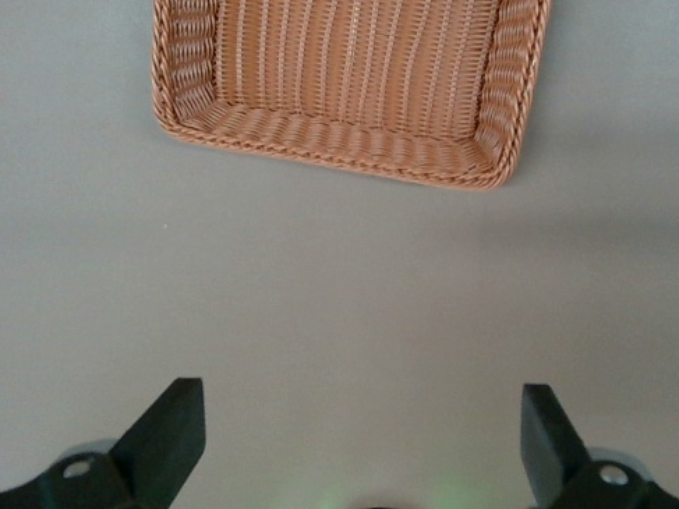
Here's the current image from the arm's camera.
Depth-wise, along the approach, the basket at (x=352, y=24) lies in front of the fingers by 38.2 cm.
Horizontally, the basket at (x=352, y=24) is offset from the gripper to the left.
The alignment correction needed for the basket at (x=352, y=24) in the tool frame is 3.5 cm left and 20.9 cm up.
